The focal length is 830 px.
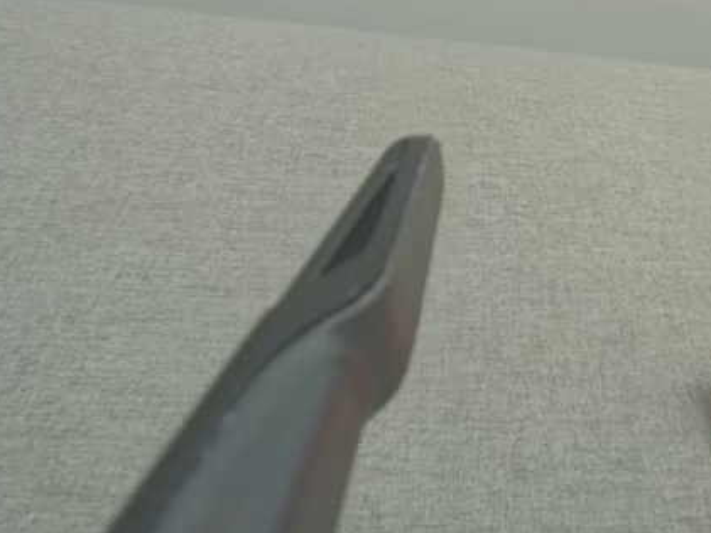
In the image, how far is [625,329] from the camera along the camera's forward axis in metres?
0.265

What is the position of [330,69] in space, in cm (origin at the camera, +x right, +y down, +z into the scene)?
(-1.3, -9.0, 38.6)

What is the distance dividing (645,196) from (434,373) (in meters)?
0.124

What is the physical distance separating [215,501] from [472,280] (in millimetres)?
217

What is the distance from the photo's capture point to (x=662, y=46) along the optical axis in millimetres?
635

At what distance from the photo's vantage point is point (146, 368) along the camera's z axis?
10.13 inches

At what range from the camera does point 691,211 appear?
31.0cm

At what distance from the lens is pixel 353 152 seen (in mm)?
332

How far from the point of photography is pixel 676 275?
284 millimetres

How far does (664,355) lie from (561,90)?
0.171 metres

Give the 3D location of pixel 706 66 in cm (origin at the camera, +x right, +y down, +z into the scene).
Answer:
(29.0, -16.4, 64.2)

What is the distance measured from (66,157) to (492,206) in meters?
0.152

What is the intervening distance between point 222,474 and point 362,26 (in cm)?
64.1

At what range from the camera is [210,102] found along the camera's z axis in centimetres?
35.6

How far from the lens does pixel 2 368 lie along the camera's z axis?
0.257 meters

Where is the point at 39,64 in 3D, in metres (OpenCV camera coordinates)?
(-0.130, -0.086, 0.375)

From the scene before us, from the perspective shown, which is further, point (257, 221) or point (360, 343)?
point (257, 221)

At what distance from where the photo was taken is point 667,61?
2.118 feet

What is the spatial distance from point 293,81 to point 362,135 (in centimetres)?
5.1
